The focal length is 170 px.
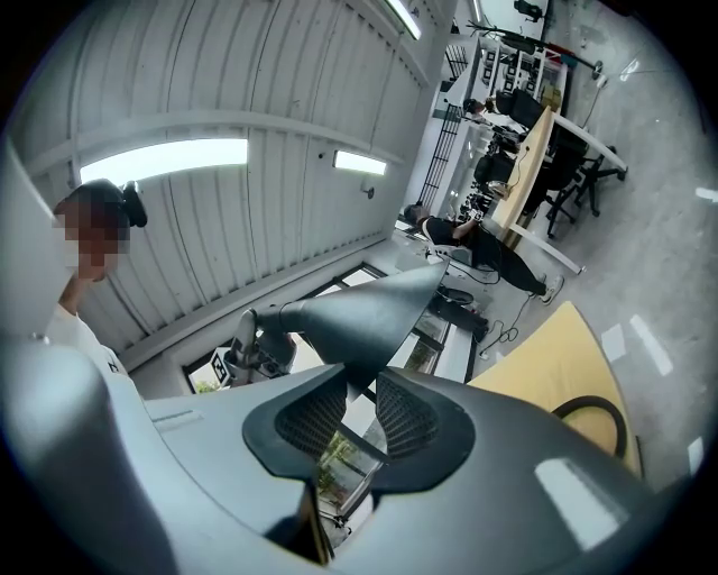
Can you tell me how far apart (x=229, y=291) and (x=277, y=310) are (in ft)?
6.86

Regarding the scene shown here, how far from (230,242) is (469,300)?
115.30 inches

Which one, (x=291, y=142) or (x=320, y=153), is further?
(x=320, y=153)

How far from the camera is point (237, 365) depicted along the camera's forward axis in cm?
25.6

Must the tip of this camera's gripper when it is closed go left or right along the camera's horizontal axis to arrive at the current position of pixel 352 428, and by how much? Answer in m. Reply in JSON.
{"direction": "left", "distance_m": 0.069}

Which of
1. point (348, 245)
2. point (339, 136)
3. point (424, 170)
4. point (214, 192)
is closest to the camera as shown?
point (214, 192)

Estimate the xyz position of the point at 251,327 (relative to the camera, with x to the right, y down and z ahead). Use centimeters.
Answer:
(-19.0, 7.8, 26.1)

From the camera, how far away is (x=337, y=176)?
2210 mm

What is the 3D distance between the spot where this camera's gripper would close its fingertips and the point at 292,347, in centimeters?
27.1

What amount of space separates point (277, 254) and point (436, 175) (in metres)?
8.12

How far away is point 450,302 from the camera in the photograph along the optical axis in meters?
2.13

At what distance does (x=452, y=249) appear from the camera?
1303mm

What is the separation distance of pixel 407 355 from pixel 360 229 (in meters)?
2.59

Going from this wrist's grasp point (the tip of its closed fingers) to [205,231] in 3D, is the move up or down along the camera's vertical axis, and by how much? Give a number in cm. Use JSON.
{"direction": "up", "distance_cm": 53.6}

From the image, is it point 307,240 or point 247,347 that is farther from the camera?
point 307,240

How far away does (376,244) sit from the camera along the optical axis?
3999 mm

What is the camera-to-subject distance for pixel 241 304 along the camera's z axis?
1785mm

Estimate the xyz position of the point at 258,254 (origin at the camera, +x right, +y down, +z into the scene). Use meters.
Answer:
(-1.256, -0.350, 1.884)

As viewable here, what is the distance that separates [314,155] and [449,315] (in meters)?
2.69

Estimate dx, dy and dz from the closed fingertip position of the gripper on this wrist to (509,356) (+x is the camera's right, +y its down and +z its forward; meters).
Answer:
(0.420, 0.151, 0.250)

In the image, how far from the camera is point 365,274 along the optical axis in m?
3.54

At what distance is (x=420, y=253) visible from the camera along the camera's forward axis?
9.511 ft

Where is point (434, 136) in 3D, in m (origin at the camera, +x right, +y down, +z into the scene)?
(3.306, -6.535, 5.788)

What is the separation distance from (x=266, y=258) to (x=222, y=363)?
2.06m

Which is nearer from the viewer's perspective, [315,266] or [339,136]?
[339,136]

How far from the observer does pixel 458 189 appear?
24.755ft

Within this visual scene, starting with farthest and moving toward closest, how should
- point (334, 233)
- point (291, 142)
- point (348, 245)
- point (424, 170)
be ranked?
point (424, 170)
point (348, 245)
point (334, 233)
point (291, 142)
